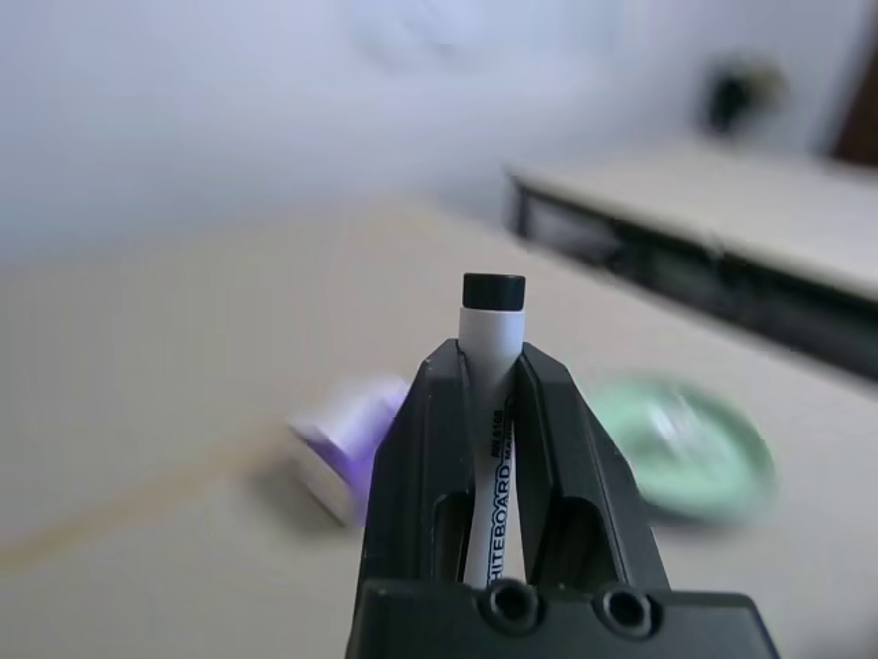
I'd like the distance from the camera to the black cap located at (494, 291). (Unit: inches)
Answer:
approximately 4.6 inches
